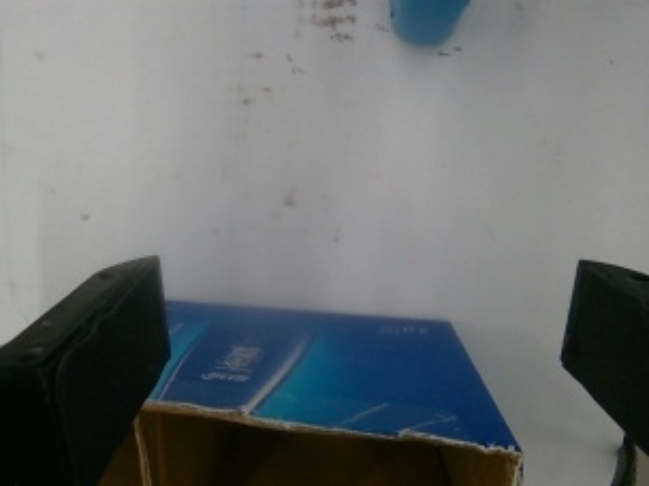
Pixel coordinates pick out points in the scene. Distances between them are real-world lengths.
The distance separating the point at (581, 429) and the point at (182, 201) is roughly 13.1 inches.
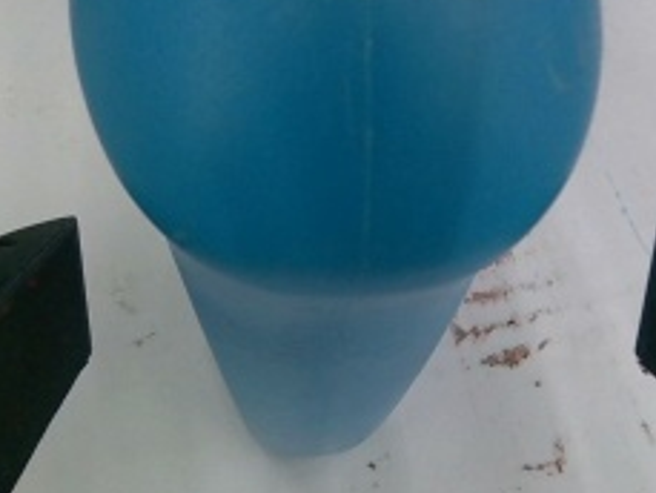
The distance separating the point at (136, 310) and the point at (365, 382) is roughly 5.0 inches.
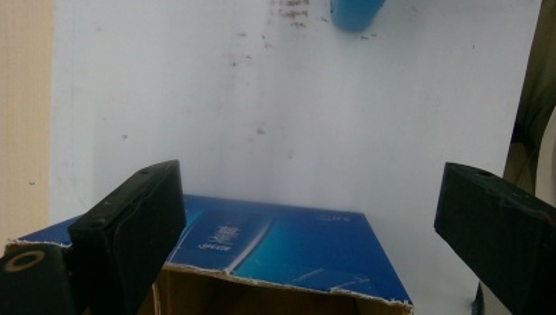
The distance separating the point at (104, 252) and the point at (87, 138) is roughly 13.3 inches.
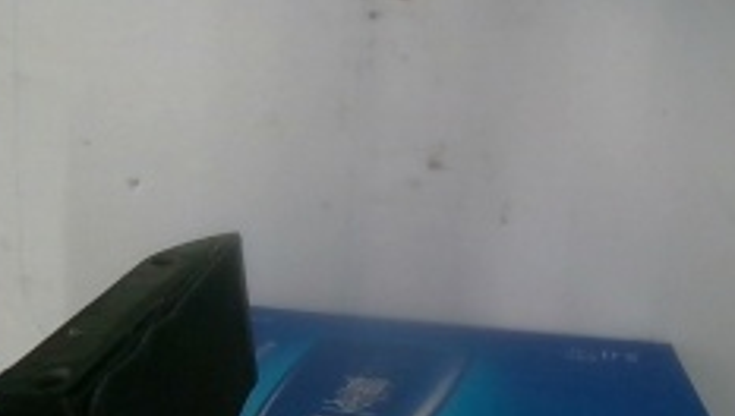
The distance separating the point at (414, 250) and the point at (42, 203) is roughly 7.7 inches.
